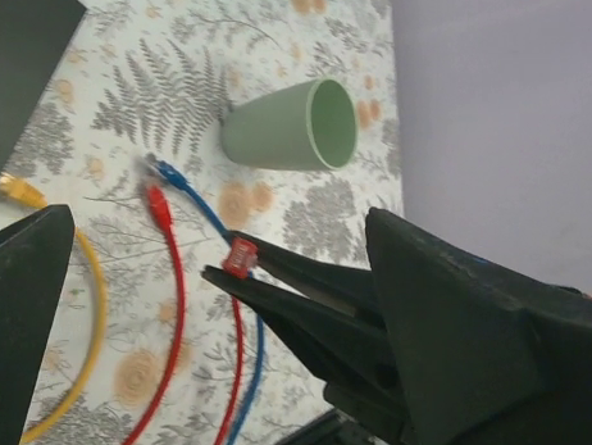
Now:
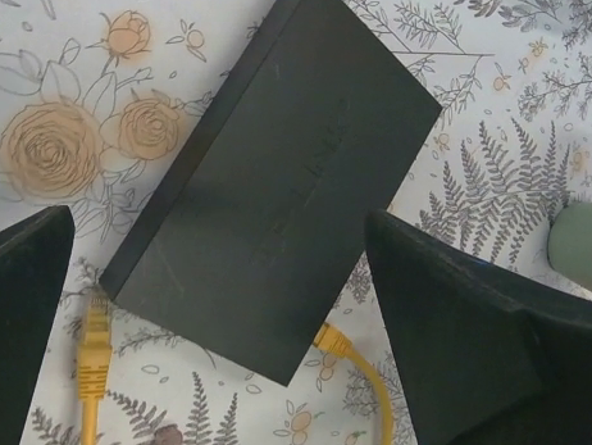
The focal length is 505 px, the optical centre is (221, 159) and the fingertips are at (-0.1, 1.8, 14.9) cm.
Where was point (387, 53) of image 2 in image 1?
out of view
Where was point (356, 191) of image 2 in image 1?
[19, 63]
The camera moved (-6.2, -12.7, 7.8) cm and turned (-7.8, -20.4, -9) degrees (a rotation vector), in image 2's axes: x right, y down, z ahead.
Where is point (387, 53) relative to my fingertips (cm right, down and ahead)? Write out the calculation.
In image 1: out of view, so can't triangulate
Estimated depth ≈ 23.4 cm
Right of the camera = (x − centre x) × depth / focal length = (387 − 221) × 23.4 / 505 = 7.7 cm
Down from the camera = (y − centre y) × depth / focal length = (53 − 159) × 23.4 / 505 = -4.9 cm
From the fingertips = (right, down, depth) − fingertips = (7.7, -4.9, 23.4) − (-0.1, 1.8, 14.9) = (7.8, -6.7, 8.5) cm
Between the fingers? no
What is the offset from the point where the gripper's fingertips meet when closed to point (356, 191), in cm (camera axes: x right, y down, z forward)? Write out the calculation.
In image 1: (19, 63)
Lens distortion: small
Corrected for the turn = (19, 63) rotated by (7.8, 20.4, 9) degrees = (226, -18)
Parallax in y = -18 − 191 = -209 px
Pixels from centre = -18 − 159 = -177 px
Depth = (focal length × move down − pixels from centre × move ahead) / parallax = (505 × (-12.7) − (-177) × 7.8) / (-209) = (-6413.5 − (-1380.6)) / (-209) = -5032.9 / (-209) = 24.1 cm
Right of the camera = (x − centre x) × depth / focal length = (356 − 221) × 24.1 / 505 = 6.4 cm
Down from the camera = (y − centre y) × depth / focal length = (191 − 159) × 24.1 / 505 = 1.5 cm
From the fingertips = (right, down, depth) − fingertips = (6.4, 1.5, 24.1) − (-0.1, 1.8, 14.9) = (6.5, -0.3, 9.2) cm
Between the fingers? no
